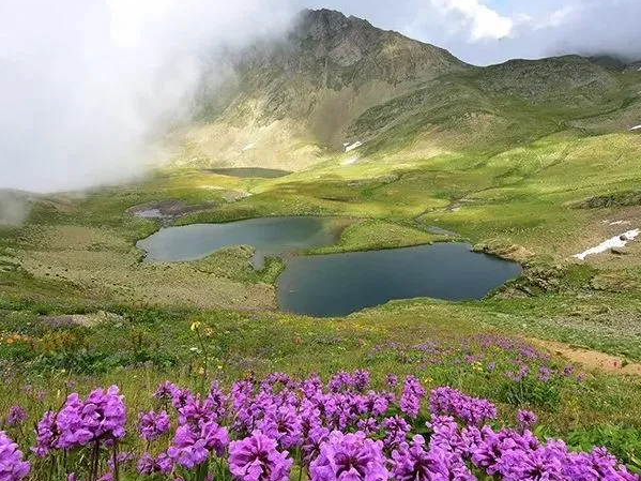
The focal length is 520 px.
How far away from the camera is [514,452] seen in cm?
330

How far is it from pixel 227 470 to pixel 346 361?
16066mm

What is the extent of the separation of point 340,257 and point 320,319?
136 feet

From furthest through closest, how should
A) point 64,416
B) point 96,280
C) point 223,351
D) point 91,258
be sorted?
1. point 91,258
2. point 96,280
3. point 223,351
4. point 64,416

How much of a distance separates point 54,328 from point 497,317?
30.2 meters

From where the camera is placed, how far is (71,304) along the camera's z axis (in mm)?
31544

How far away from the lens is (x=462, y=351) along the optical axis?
21.4m

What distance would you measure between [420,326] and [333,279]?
35.3 meters

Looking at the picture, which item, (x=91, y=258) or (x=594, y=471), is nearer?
(x=594, y=471)

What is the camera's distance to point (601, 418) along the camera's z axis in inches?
408

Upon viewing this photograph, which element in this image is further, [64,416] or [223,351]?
[223,351]

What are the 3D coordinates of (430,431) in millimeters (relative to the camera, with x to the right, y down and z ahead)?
(1123, 1942, 5264)

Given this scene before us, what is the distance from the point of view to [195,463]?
287cm

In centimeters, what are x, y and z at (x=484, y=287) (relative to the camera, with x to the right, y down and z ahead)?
(1957, 565, 6162)

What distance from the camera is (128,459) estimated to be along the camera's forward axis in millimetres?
4129

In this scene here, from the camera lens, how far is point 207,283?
61.6 meters

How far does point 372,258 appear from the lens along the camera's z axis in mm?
78327

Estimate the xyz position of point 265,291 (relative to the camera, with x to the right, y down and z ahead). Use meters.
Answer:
(-6.57, 6.22, 62.62)

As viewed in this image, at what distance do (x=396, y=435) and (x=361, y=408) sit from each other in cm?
78

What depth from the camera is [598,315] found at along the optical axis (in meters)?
37.3

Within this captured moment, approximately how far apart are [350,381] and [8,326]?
20.2m

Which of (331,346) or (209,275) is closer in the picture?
(331,346)

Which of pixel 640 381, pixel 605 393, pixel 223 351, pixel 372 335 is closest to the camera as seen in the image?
pixel 605 393
